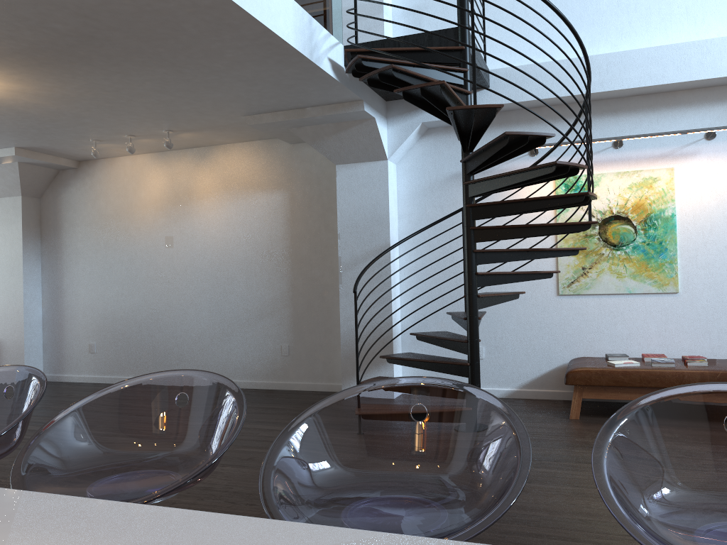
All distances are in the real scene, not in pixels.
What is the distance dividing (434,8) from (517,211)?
3.10 meters

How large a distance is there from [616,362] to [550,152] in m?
1.97

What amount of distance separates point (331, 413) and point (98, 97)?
17.3ft

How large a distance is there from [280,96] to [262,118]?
2.09 feet

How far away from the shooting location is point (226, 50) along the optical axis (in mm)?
4676

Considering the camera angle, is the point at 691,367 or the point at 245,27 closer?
the point at 245,27

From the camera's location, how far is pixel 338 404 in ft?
4.70

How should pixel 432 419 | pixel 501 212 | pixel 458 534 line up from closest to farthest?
pixel 458 534 → pixel 432 419 → pixel 501 212

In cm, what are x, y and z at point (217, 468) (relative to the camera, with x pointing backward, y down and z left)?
(-429, 134, 99)

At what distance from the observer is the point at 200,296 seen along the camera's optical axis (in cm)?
786

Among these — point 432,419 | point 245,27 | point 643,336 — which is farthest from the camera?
point 643,336

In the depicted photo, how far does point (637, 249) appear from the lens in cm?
613

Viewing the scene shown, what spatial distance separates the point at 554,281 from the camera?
21.0 feet

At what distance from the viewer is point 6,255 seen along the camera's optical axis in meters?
8.59

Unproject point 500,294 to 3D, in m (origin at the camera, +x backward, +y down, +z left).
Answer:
(-5.52, 0.19, -1.20)

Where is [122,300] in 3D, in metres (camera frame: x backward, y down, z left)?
(-8.28, 0.37, 3.17)

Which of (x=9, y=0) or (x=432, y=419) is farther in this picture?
(x=9, y=0)

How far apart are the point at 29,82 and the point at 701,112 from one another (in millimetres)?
6026

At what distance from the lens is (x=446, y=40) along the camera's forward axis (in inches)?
208

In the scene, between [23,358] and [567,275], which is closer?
[567,275]

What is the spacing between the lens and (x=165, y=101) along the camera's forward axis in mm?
5915

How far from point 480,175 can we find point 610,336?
2.09 metres

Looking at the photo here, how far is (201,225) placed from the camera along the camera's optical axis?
25.8 ft
